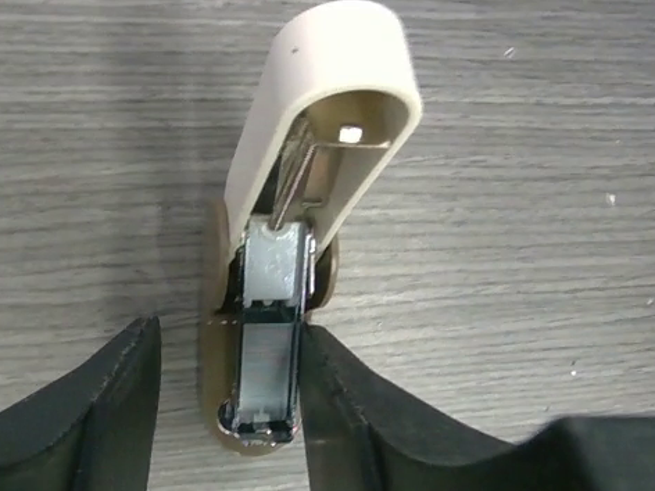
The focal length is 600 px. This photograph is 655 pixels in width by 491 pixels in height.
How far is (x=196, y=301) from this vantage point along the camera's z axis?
150mm

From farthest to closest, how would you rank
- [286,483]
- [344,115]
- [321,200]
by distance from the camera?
[286,483], [321,200], [344,115]

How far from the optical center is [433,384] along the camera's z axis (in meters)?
0.175

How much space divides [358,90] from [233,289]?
0.063 meters

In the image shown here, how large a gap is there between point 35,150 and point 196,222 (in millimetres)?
42

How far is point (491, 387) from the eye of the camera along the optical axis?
18.2 centimetres

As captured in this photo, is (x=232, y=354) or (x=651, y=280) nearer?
(x=232, y=354)

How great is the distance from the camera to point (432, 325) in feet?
0.569

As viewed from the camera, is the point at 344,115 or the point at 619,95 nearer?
the point at 344,115

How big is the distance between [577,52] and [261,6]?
0.091 metres

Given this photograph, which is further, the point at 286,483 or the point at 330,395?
the point at 286,483

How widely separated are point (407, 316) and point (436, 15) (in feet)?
0.264

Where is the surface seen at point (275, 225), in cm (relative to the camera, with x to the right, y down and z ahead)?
(-1.2, -0.4, 13.0)

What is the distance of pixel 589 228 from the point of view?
18.8 cm

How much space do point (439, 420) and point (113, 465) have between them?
4.8cm

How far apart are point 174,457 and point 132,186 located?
0.234ft

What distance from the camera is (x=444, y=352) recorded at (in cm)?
17.6

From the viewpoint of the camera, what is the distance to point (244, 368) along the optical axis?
13.8cm

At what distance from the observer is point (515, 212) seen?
0.179m

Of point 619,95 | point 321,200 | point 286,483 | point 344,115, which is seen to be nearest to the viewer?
point 344,115

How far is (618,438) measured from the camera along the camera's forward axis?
37mm

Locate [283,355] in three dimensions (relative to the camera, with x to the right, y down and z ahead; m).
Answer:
(-0.010, 0.026, 0.139)

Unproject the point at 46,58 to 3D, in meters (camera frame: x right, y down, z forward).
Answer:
(-0.065, -0.044, 0.133)
